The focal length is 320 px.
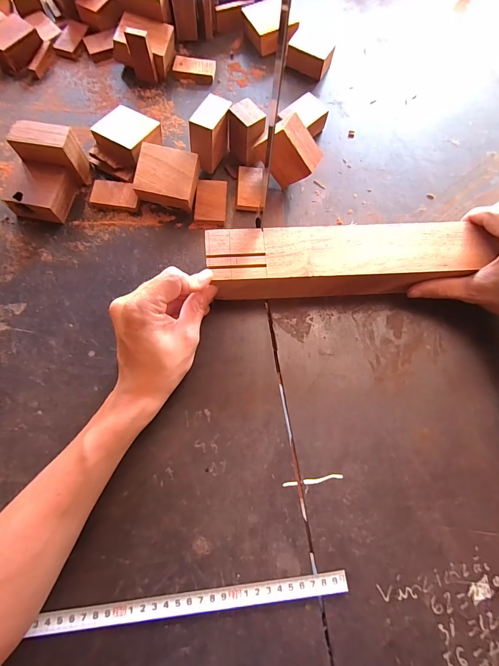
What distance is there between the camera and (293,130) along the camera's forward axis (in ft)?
1.082

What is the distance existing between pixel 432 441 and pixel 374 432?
59mm

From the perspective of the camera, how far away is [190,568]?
0.945 ft

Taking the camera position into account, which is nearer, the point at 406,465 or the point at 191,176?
the point at 406,465

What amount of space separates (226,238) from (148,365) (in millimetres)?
144

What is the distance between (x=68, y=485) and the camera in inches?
9.89

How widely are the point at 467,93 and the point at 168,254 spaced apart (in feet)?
1.540

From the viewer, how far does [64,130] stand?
0.344 meters

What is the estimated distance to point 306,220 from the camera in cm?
38.5

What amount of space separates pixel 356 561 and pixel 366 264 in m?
0.277

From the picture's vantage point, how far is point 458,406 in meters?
0.332

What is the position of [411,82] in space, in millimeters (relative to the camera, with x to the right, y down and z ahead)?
(227, -351, 450)

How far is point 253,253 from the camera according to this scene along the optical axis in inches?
12.32

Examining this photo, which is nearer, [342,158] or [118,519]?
[118,519]

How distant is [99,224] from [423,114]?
1.478 feet

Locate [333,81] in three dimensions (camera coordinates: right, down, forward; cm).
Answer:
(11.7, -34.8, 44.4)

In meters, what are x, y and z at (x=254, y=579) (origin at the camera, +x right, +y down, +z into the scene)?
(0.004, 0.221, 0.288)

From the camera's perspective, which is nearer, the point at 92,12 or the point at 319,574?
the point at 319,574

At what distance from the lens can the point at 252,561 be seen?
0.292m

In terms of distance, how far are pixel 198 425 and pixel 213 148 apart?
303 millimetres

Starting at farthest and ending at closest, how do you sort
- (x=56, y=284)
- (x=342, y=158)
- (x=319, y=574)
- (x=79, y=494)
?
(x=342, y=158) → (x=56, y=284) → (x=319, y=574) → (x=79, y=494)

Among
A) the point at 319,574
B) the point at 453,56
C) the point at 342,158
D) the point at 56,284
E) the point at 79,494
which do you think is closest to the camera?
the point at 79,494

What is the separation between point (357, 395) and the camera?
33.4cm
